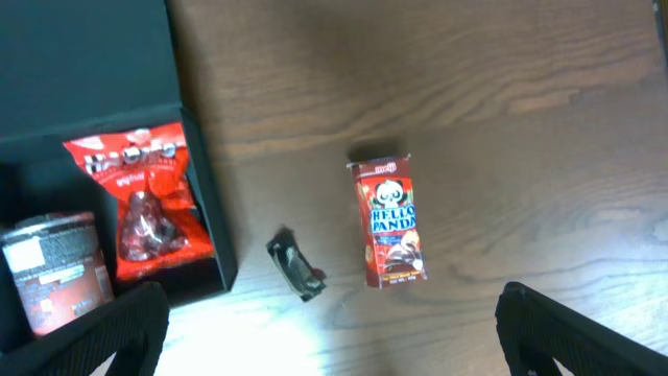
Is the gap between the camera and the spot at pixel column 57, row 55 smaller than 8 inches?
(a) No (b) Yes
Answer: a
Nearer to camera: the spot at pixel column 166, row 160, or the spot at pixel column 493, row 140?
(a) the spot at pixel column 493, row 140 (b) the spot at pixel column 166, row 160
Answer: b
Tell which is farther away: the spot at pixel column 218, row 213 or the spot at pixel column 486, row 145.
(a) the spot at pixel column 486, row 145 (b) the spot at pixel column 218, row 213
Answer: a
Work out how far the spot at pixel column 110, row 289 is from the camera's viewpoint.
(a) 13.5 inches (b) 3.6 inches (c) 7.0 inches
Answer: a
Estimate the distance between the camera and the spot at pixel column 199, row 261.
(a) 15.0 inches (b) 26.9 inches
Answer: a
